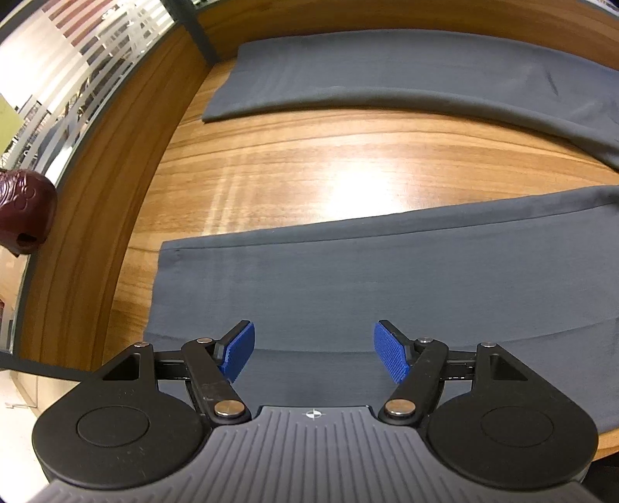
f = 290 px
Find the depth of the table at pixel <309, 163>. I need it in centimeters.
Approx. 31 centimeters.

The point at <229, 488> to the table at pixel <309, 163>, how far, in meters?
Approx. 0.31 meters.

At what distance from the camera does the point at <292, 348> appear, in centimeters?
Approx. 24 centimeters.

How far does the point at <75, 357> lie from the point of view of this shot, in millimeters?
Approx. 266 millimeters.

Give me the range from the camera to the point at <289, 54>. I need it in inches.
Approx. 15 inches.

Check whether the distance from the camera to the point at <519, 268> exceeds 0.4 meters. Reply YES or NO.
NO.

